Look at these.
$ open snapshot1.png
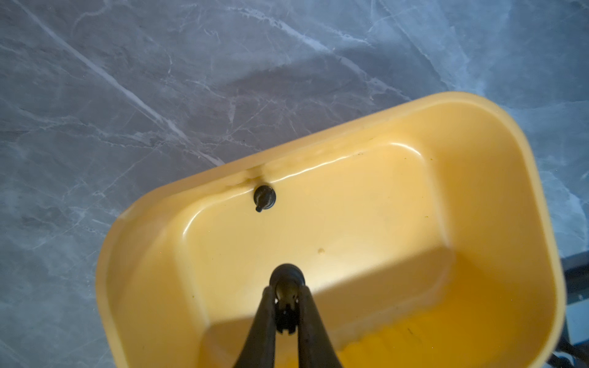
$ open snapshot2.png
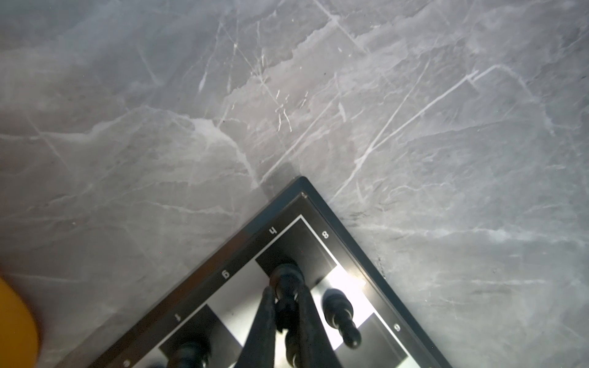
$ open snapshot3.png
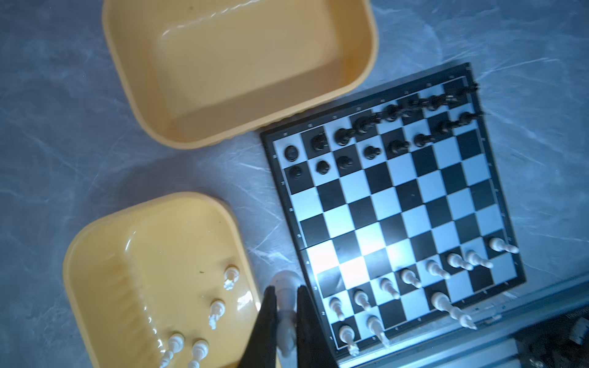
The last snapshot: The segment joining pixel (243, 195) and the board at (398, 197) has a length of 19.6 centimetres.
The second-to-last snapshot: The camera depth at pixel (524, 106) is 13.7 centimetres.
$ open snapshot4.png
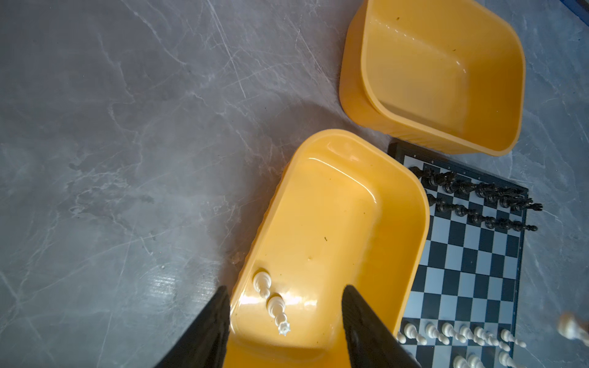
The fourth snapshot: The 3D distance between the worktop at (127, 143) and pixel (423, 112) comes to 37.0 centimetres.
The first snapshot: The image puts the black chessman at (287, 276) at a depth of 9.7 centimetres.
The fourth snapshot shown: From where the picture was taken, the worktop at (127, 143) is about 19.8 centimetres away.
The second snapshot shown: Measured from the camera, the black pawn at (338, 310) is 10.4 centimetres away.
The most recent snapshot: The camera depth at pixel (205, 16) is 22.1 centimetres.
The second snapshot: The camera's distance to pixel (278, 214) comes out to 10.9 centimetres.
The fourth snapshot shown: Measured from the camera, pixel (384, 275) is 23.4 centimetres away.
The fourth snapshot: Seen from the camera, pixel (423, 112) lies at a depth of 29.9 centimetres.
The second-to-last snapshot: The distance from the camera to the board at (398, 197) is 26.1 centimetres.
